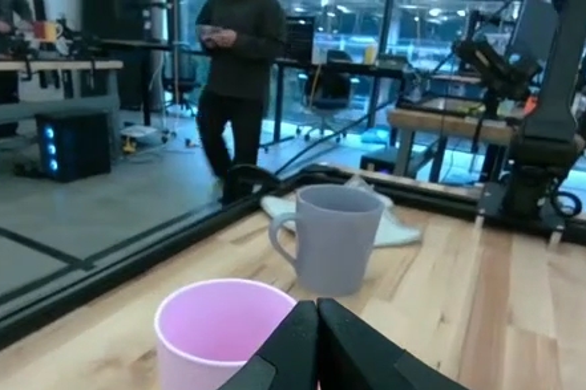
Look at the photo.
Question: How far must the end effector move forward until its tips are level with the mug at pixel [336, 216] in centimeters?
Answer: 29.2

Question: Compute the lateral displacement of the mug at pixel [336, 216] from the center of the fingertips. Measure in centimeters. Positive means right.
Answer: 4.7

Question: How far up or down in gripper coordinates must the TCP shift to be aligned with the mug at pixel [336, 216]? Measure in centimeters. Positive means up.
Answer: -5.9

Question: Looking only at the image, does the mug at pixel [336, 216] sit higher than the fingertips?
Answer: yes

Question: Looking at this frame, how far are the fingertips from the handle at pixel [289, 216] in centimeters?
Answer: 32.4

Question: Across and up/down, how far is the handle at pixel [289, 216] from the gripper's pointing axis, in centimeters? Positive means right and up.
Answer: [0.3, -6.7]

